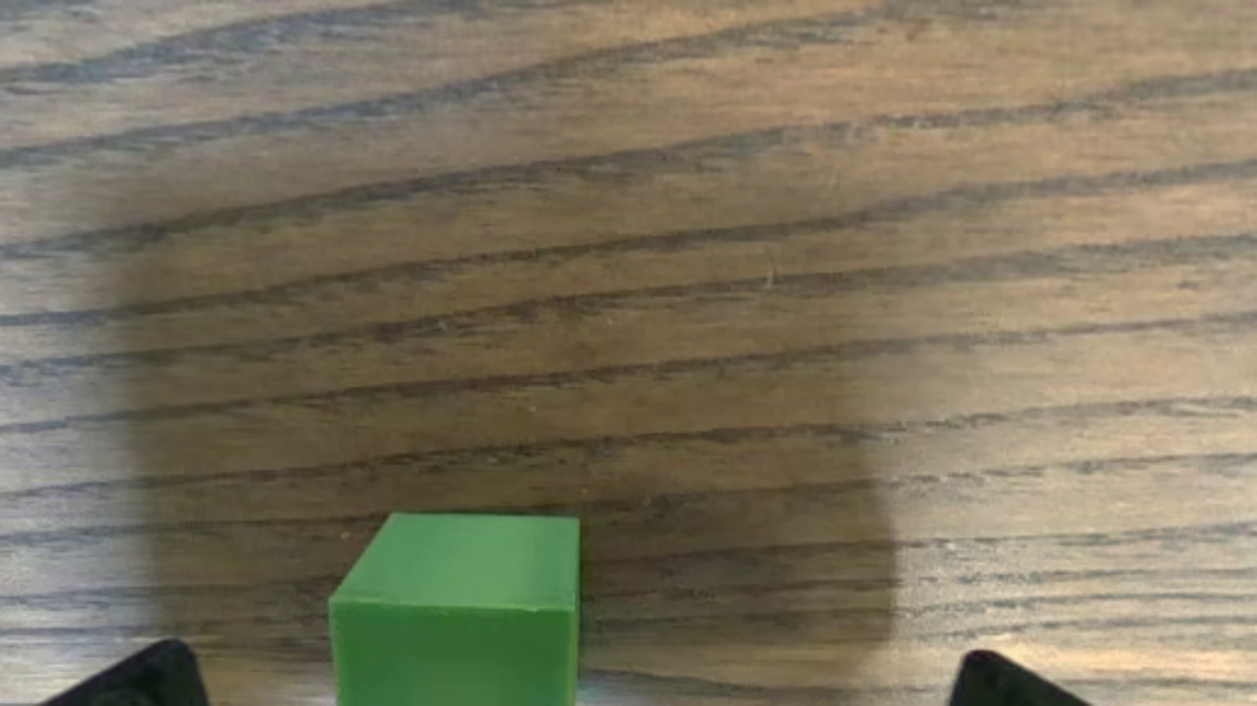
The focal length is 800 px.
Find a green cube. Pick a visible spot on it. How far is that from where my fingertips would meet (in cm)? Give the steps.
Where the fingertips would meet: pixel (573, 691), depth ≈ 9.9 cm
Green cube: pixel (459, 595), depth ≈ 8.8 cm
Ahead = object depth - fingertip depth = 8.8 - 9.9 = -1.1 cm
Right of the fingertips ≈ -1.3 cm
Down from the fingertips ≈ -1.4 cm
Distance = sqrt(ahead^2 + right^2 + down^2) = sqrt((-1.1)^2 + (-1.3)^2 + (-1.4)^2) = 2.2 cm
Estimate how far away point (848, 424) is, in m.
0.110
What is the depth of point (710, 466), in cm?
11.1
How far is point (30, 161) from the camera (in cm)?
10.7
